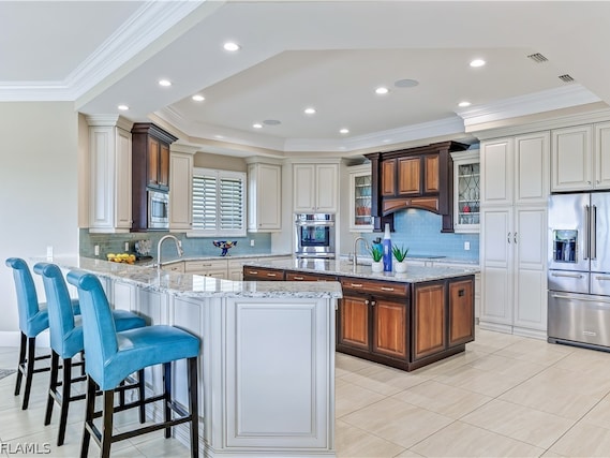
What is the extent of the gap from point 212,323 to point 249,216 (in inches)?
209

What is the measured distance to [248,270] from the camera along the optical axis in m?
5.55

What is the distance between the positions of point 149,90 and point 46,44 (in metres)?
0.87

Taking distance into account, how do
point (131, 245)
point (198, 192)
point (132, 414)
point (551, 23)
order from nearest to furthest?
point (551, 23), point (132, 414), point (131, 245), point (198, 192)

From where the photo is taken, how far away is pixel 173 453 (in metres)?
2.57

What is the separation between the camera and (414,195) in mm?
6641

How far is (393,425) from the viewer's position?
2907mm

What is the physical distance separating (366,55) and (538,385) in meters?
3.22

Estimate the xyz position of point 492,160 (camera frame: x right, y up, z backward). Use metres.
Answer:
(2.46, 0.90, -5.54)

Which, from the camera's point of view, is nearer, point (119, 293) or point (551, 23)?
point (551, 23)

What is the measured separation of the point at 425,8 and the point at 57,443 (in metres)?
3.40

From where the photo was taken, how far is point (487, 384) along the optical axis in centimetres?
364

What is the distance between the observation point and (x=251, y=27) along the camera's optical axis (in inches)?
107

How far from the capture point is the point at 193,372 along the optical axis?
7.88 ft

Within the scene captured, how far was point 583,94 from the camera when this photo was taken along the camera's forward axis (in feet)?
14.9

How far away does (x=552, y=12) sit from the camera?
97.8 inches

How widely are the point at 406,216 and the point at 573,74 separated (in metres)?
3.92

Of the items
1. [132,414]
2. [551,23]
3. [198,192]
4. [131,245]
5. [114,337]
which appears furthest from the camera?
[198,192]

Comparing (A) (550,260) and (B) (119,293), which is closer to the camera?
(B) (119,293)

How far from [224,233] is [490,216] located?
4.26 metres

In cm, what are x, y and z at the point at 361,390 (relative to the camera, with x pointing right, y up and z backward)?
(47, -134, -353)

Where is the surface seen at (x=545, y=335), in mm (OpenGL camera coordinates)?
(2878, -1272, -5051)

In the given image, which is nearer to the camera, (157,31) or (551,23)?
(551,23)
